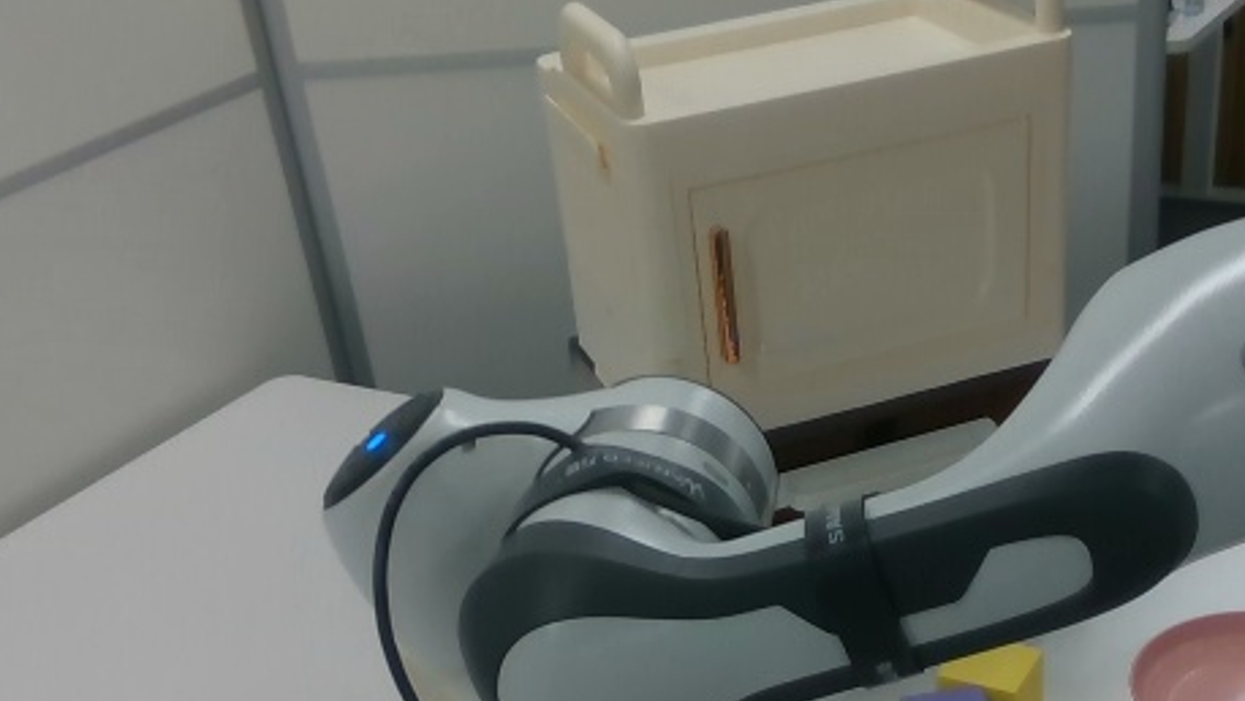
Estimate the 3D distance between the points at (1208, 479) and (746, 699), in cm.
17.2
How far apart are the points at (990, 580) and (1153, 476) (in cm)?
6.2
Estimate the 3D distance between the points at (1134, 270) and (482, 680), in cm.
27.1
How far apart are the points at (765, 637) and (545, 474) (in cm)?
12.5
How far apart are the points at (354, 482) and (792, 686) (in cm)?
20.0
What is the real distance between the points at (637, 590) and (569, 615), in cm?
2.4
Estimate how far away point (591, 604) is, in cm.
55.7
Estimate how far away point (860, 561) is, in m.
0.544
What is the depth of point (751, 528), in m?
0.634
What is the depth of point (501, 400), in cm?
66.4
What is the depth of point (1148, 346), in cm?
55.0
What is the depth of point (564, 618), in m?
0.557
